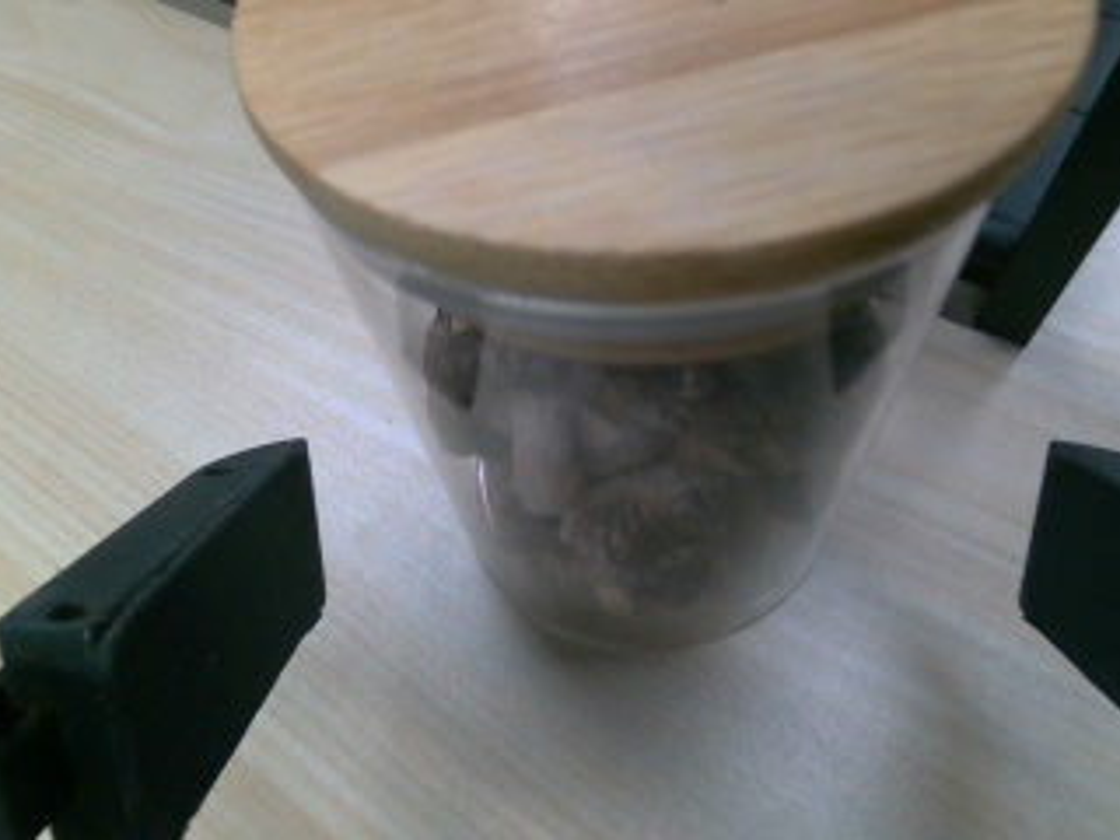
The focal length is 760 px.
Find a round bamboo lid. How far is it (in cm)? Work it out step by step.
Location: (589, 148)
Endpoints: (271, 152), (1030, 152)
Size in the image = 1030 - 271 = 759 px
Real size ≈ 5.0 cm
Depth = focal length × real size / size in the image = 760 × 5.0 / 759 = 5.0 cm
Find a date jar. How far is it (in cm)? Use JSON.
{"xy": [645, 194], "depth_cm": 4.7}
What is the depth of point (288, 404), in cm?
14.6
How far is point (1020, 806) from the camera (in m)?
0.103
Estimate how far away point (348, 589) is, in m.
0.125
